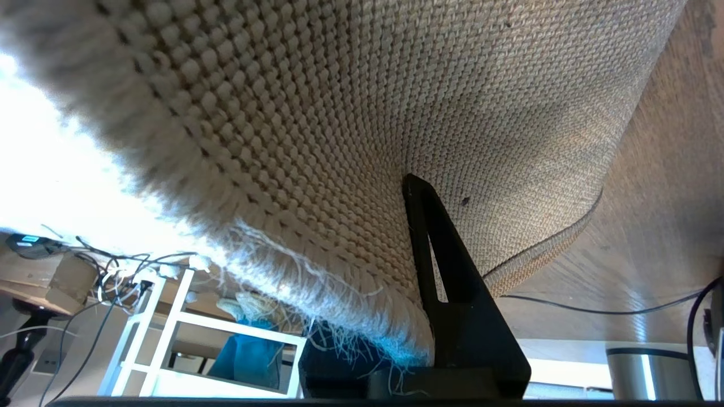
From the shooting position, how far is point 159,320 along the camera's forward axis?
1.054 m

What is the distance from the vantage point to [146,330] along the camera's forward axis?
1.017 metres

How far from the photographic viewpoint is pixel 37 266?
3.337 ft

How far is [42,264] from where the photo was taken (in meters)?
1.022

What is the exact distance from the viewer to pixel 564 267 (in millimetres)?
623

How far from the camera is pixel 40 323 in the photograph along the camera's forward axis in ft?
4.421
